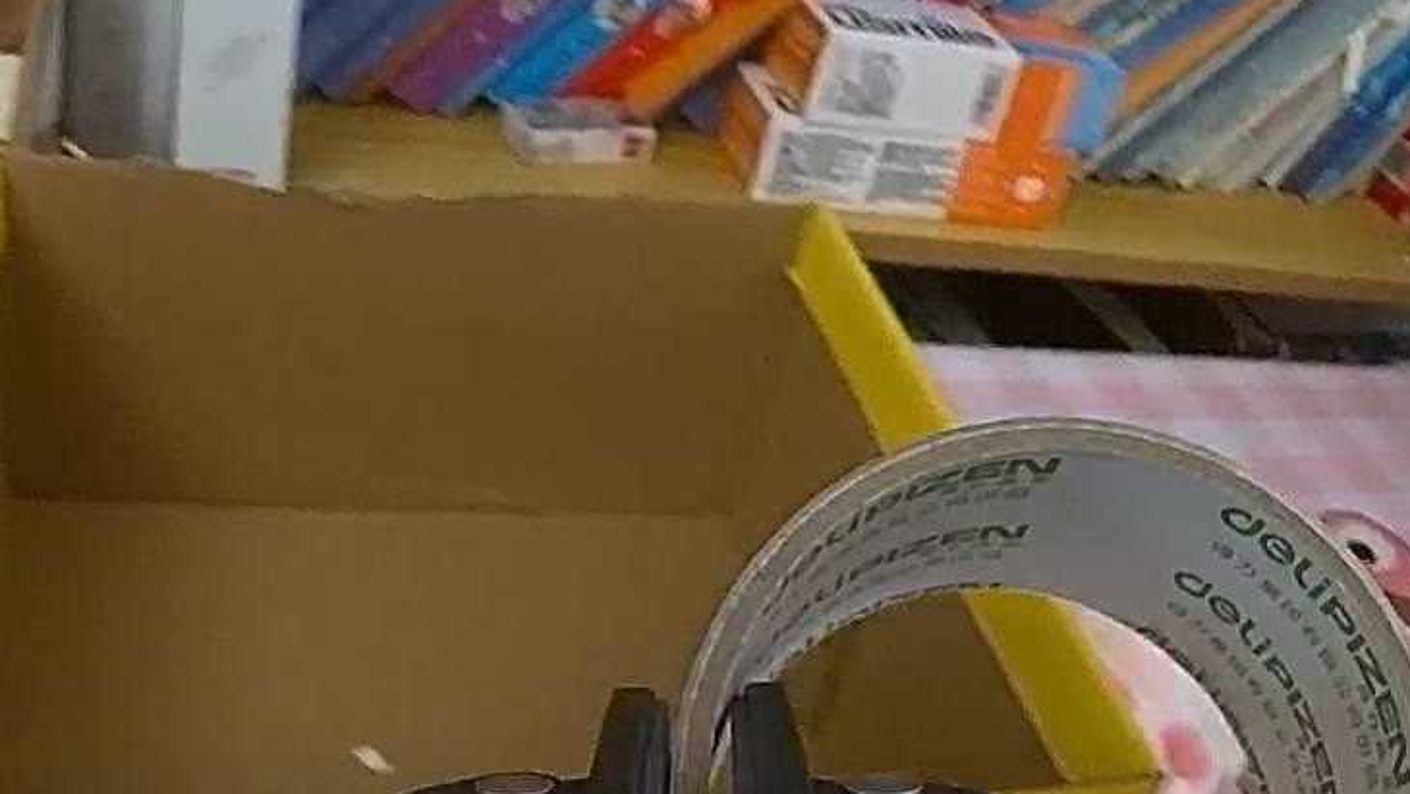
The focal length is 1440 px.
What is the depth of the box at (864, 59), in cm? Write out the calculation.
Actual size ≈ 10.2 cm
Endpoints: (766, 44), (1010, 83)
Size in pixels = √((1010 - 766)² + (83 - 44)²) = 247 px
Distance from the camera = focal length · actual size / size in pixels = 1440 · 10.2 / 247 = 59.5 cm
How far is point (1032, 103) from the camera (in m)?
0.591
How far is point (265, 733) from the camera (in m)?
0.359
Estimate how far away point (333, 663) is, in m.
0.386
